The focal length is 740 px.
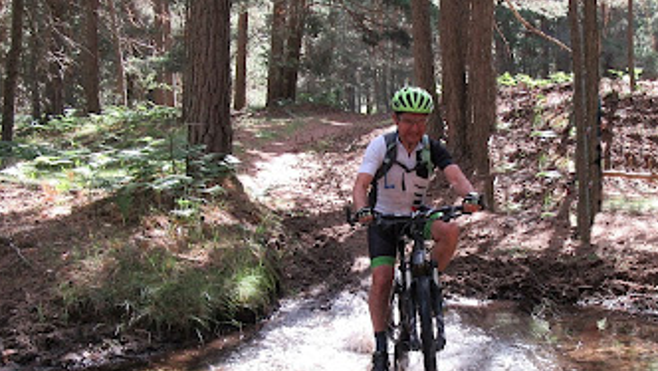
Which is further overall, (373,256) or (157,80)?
(157,80)

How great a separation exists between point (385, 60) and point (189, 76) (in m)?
37.1

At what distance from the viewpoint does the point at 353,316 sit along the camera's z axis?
8263 mm

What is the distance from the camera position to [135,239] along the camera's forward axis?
8292 mm

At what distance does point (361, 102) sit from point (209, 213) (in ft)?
202

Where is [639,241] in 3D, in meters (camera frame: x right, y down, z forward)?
(4.27, 0.76, 9.79)

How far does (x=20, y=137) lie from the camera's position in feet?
64.7

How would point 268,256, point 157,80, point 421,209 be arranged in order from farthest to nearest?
point 157,80, point 268,256, point 421,209

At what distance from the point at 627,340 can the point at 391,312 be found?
2793 mm

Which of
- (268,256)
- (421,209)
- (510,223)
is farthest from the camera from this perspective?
(510,223)

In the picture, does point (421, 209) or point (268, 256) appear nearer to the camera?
point (421, 209)

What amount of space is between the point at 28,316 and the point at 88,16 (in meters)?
14.4

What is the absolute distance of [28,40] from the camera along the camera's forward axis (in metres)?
18.9

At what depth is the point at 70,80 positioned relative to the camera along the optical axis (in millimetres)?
27941

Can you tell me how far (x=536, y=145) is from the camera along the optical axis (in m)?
15.0

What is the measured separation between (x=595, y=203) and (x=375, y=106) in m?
58.4

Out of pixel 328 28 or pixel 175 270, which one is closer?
pixel 175 270

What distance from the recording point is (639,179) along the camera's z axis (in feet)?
41.9

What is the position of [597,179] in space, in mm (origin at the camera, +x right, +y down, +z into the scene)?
(4098, -95, 10985)

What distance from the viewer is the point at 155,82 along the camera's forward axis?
24.3 meters

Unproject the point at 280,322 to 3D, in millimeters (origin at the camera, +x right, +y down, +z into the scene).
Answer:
(-517, 1485, 7992)

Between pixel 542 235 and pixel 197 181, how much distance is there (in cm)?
500

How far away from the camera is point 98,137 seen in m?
18.0
